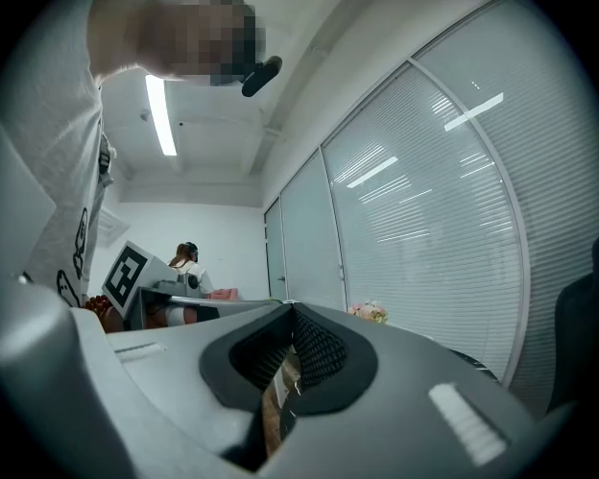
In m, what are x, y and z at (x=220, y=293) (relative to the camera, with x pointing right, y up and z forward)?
(-1.375, -0.949, 2.273)

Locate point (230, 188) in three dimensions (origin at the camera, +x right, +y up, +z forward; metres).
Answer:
(-1.473, 1.087, 2.832)

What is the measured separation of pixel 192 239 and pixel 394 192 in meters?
3.04

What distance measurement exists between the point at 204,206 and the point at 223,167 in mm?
1021

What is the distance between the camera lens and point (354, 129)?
95.0 cm

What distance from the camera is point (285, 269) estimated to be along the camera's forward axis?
6.759ft

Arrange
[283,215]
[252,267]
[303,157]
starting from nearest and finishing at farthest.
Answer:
[303,157]
[283,215]
[252,267]

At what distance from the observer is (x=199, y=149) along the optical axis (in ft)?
7.03

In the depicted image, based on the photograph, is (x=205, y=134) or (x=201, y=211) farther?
(x=201, y=211)

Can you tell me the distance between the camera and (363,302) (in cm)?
95.4

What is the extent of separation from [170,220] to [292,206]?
241.4cm

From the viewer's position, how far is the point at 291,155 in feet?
6.05

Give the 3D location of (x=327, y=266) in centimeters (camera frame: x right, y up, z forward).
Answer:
(25.3, -24.1, 127.9)

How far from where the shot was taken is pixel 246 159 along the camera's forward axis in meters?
2.54

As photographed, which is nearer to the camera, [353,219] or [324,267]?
[353,219]

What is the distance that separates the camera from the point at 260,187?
3114mm

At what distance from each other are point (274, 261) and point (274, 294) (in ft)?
1.99

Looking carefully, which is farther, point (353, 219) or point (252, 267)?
point (252, 267)

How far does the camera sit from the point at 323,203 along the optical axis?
1319 millimetres

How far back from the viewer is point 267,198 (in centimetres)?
273.0

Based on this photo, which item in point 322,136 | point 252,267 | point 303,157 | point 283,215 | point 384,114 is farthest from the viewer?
point 252,267

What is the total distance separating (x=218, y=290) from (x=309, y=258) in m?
1.87

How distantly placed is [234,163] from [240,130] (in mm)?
911
